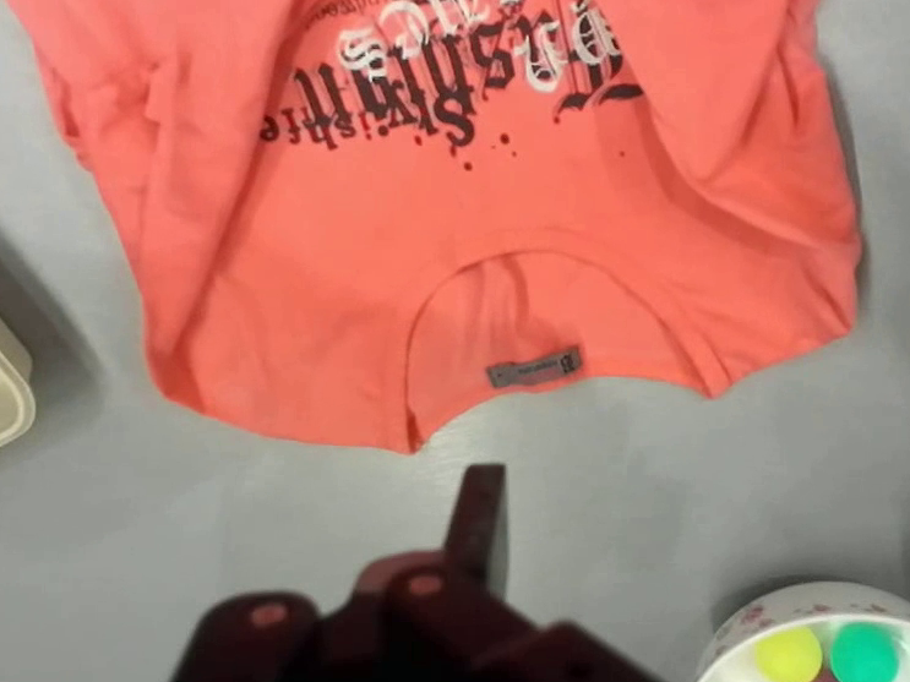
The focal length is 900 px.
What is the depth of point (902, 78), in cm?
42.8
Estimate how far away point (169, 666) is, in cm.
63.5
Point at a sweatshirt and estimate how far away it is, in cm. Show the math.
Location: (545, 201)
Endpoints: (101, 195), (853, 195)
Apparent span = 853 − 101 = 752 px
Actual span ≈ 37.5 cm
Distance = focal length × actual span / apparent span = 900 × 37.5 / 752 = 44.9 cm
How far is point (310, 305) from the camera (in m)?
0.493
